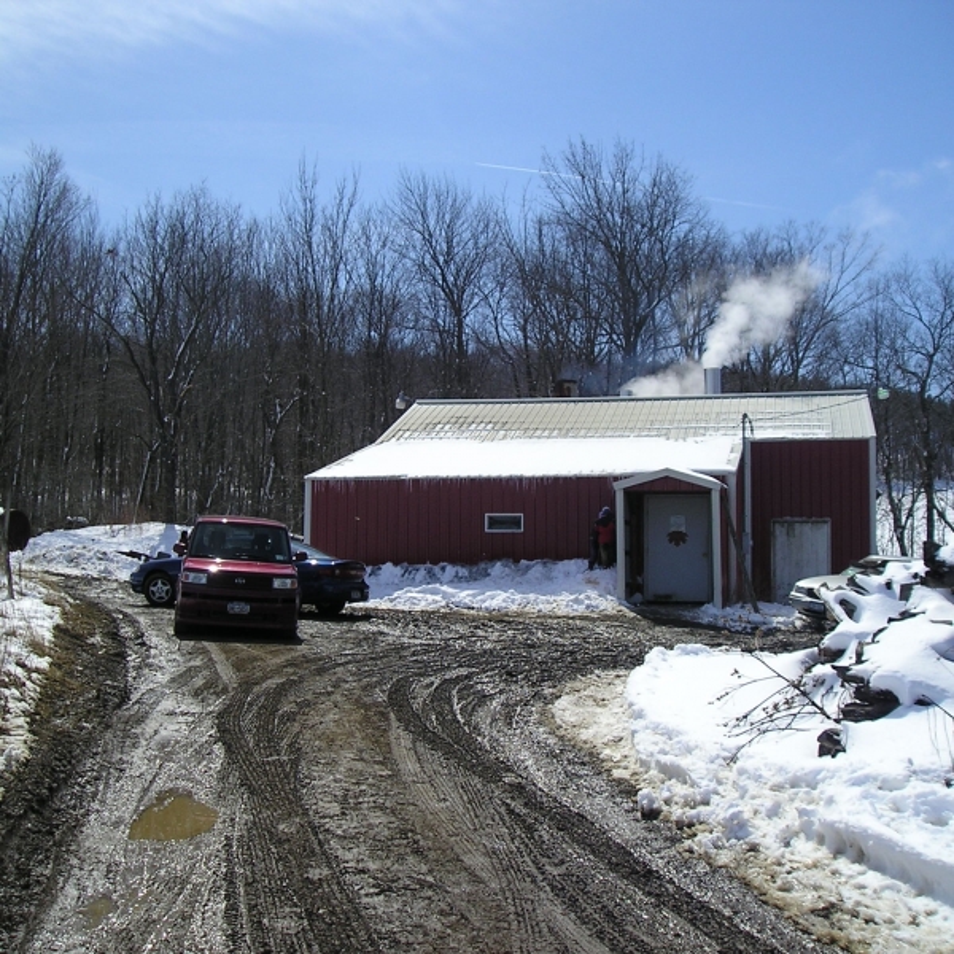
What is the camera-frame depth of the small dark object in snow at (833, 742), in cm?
650.0
